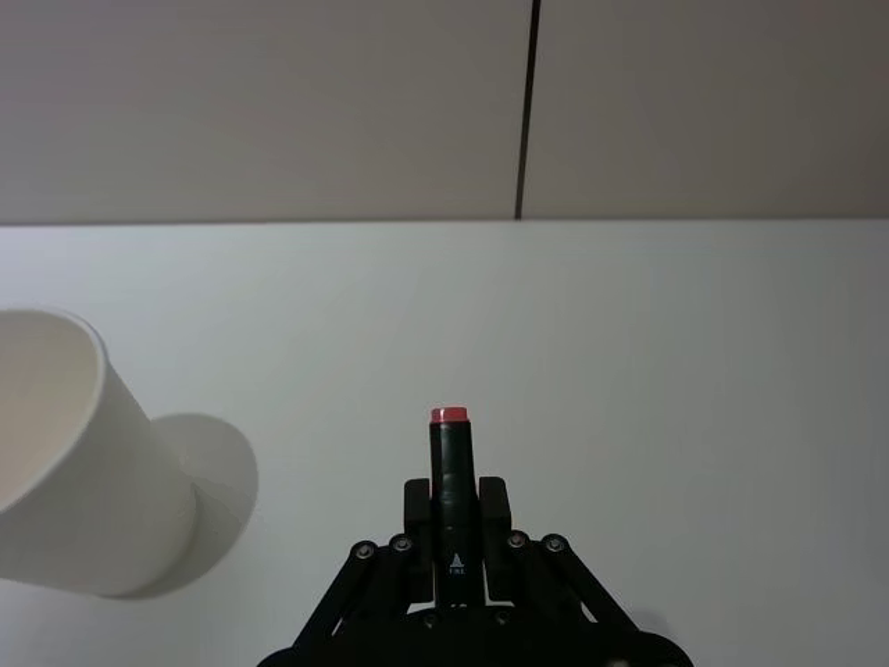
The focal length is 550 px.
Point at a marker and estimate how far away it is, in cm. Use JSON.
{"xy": [454, 499], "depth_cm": 15.1}
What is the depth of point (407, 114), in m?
0.324
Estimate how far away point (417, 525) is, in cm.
14.7
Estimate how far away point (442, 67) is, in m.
0.300
